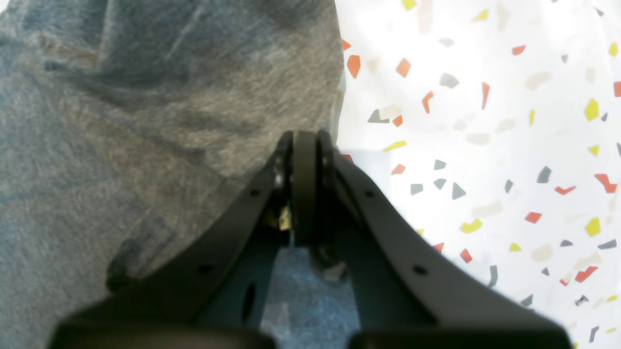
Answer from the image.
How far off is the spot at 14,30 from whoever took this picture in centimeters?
13.1 cm
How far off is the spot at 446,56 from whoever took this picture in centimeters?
14.5 cm
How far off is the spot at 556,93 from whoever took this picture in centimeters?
14.7 cm
